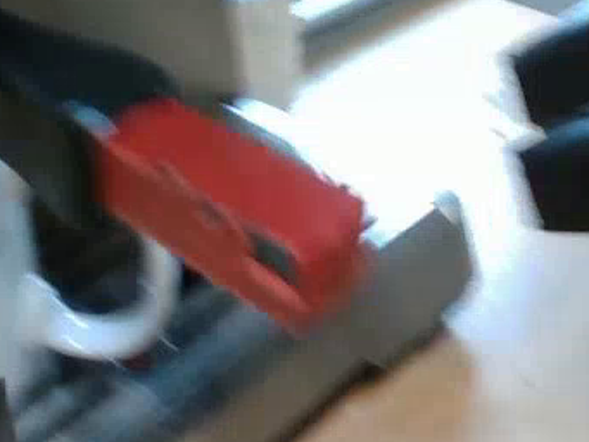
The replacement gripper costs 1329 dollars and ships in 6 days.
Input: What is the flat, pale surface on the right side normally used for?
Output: Resting or working on things
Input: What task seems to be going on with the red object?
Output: Possibly picking up or moving it
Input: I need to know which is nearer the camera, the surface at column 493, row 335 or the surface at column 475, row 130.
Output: surface at column 493, row 335
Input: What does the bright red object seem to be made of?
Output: Plastic, by the look of it
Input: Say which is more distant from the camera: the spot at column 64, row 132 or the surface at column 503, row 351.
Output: surface at column 503, row 351
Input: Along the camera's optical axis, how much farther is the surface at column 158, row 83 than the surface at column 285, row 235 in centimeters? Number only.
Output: 2.9
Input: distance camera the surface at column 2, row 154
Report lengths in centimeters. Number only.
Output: 20.0
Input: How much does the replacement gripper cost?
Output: 1329 dollars
